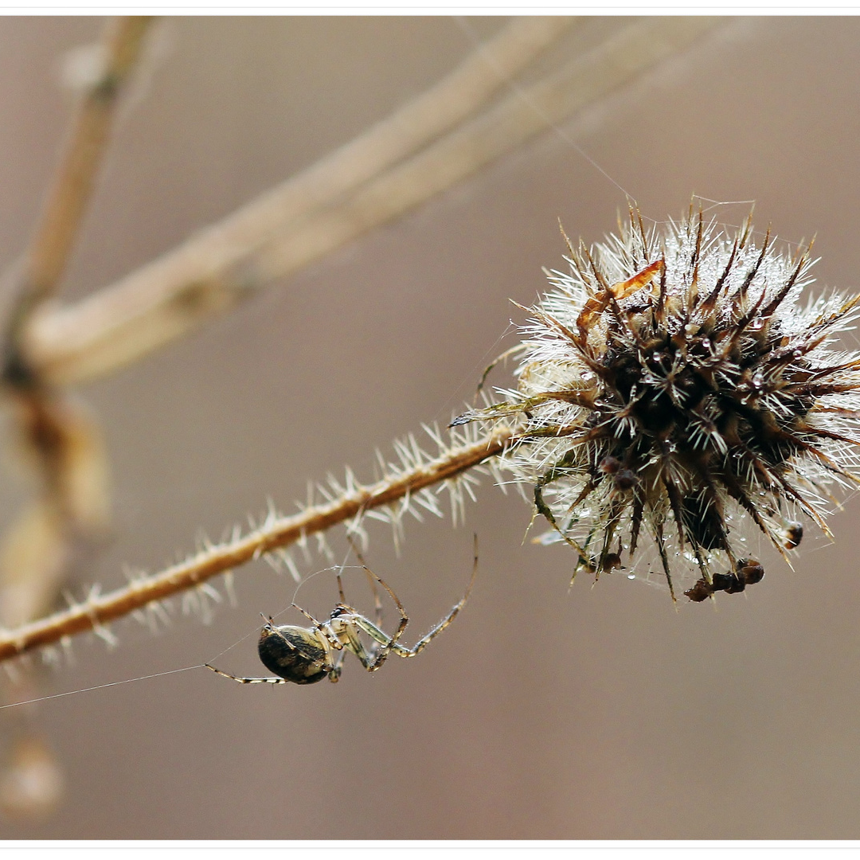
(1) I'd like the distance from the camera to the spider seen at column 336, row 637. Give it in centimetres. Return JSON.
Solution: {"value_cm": 7.9}
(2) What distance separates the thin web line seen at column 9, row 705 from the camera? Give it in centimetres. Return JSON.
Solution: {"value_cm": 7.9}
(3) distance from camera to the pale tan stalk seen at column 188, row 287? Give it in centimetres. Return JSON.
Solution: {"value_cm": 8.6}
